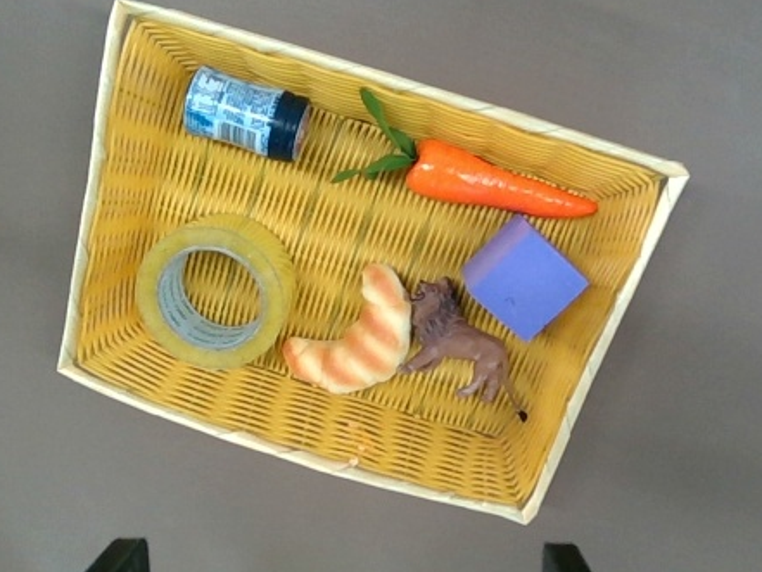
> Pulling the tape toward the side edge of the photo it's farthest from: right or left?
right
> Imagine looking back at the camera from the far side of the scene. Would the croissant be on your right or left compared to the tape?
left
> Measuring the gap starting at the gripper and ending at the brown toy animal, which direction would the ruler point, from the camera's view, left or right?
right
